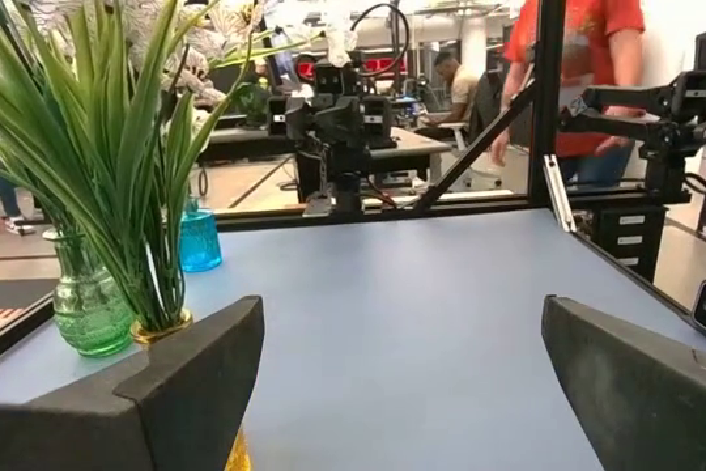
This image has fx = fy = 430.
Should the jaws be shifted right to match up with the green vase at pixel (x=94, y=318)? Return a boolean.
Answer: False
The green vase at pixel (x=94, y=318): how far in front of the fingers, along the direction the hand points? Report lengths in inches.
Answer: 10.6 in or so.
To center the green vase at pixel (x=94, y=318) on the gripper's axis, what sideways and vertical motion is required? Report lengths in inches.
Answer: The gripper should go 11.1 in to the left and 6.4 in down.
